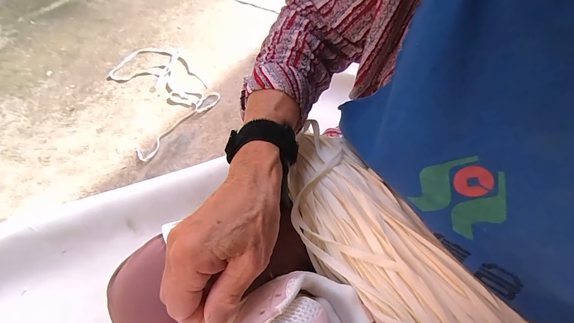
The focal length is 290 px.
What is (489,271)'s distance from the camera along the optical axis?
229 millimetres

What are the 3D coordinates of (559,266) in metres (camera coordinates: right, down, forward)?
(0.182, 0.070, 0.192)

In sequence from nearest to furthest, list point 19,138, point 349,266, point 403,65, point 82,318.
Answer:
point 403,65, point 349,266, point 82,318, point 19,138

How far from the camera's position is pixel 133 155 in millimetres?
888

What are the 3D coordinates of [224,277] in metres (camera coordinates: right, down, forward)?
(-0.043, 0.079, 0.198)

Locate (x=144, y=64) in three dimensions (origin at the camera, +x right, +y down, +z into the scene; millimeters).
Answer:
(-587, -402, 1188)

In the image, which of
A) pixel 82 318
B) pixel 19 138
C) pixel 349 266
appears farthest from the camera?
pixel 19 138

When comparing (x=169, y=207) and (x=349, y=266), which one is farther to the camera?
(x=169, y=207)

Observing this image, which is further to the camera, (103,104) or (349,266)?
(103,104)

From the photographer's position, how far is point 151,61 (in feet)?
3.937

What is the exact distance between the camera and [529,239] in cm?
20.0

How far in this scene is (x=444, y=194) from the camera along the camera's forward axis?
226 millimetres

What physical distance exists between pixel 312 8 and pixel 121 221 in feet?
2.231

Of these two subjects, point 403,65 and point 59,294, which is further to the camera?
point 59,294

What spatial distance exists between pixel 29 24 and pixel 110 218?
4.750ft

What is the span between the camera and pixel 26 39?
1.375 m

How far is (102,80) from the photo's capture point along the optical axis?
1.134 metres

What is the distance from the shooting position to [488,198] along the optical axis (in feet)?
0.704

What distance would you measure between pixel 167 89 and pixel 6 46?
2.975ft

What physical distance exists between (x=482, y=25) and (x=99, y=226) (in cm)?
82.1

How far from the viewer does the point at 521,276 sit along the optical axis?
0.219 m

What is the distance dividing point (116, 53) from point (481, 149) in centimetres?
143.8

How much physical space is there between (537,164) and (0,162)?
50.03 inches
